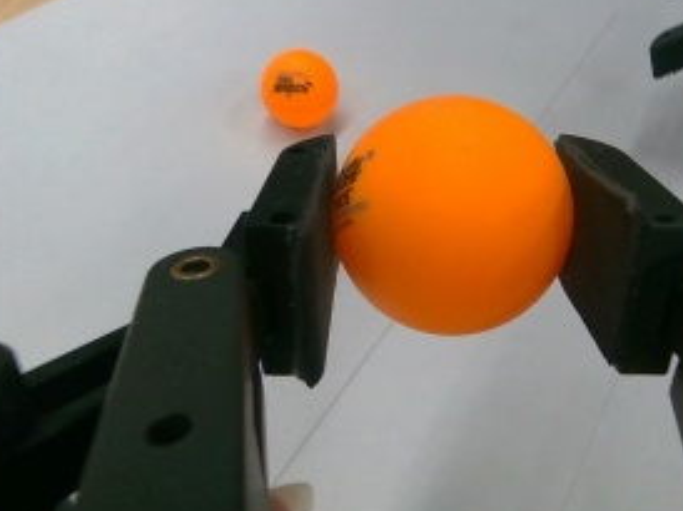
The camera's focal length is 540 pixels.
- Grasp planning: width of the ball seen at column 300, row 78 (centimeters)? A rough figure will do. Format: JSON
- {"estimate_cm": 4}
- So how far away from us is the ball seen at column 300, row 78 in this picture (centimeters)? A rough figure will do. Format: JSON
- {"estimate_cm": 27}
